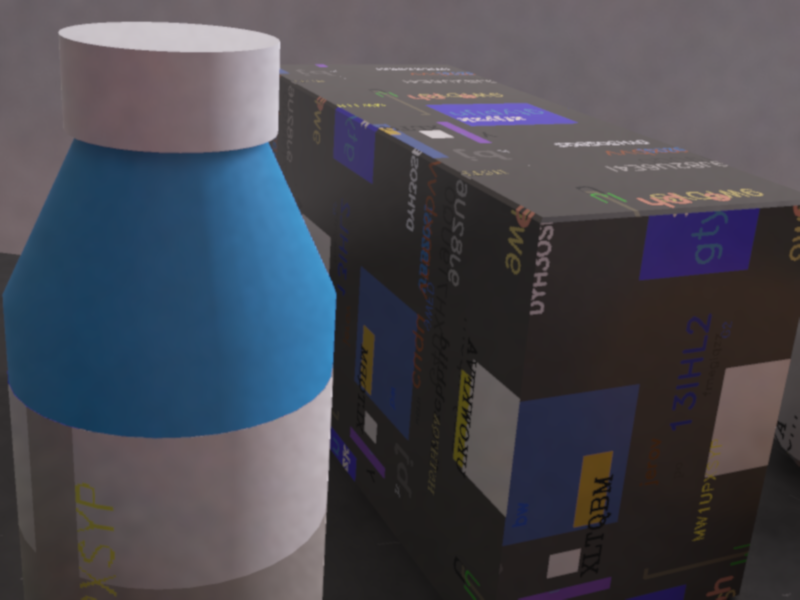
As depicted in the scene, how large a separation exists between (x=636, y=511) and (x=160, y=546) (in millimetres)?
106

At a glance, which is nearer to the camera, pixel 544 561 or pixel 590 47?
pixel 544 561

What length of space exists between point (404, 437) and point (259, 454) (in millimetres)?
96

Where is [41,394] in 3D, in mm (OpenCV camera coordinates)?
(-49, 13, 143)

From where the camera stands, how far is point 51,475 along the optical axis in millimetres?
147

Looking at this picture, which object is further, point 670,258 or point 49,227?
point 670,258

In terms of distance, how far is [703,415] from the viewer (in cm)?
21.2

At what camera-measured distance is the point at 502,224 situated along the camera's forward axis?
0.19 metres

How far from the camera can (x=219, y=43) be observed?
0.14m

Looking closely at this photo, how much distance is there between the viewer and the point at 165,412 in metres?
0.14

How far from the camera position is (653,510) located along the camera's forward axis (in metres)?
0.22

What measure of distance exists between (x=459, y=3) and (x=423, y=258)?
1.075 ft

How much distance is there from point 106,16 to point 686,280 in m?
0.43

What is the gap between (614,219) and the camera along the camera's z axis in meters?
0.18

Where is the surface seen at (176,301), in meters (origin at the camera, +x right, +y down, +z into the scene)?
(-0.029, 0.000, 0.137)

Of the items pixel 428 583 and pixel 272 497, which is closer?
pixel 272 497

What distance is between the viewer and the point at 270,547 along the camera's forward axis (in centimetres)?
15.5
